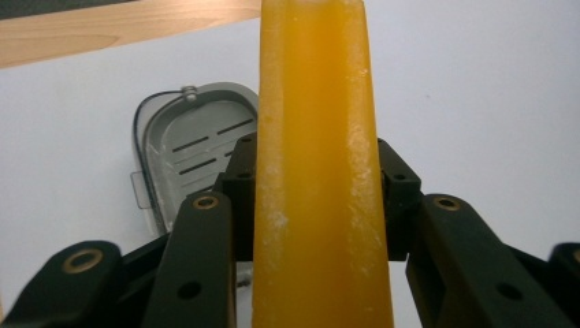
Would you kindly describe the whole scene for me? A long yellow-orange bar stands out in the middle of the view, with black jointed gripper parts on both sides of it. Behind it, a rounded grey object lies on a plain white surface, and a strip of light wood shows at the top left.
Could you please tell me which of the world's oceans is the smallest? The Arctic Ocean
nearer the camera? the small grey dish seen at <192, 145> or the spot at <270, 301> spot at <270, 301>
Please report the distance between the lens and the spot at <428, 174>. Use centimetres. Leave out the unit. 25.9
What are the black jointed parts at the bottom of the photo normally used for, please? Gripping and holding objects
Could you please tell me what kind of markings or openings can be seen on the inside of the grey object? Narrow, dark parallel slots
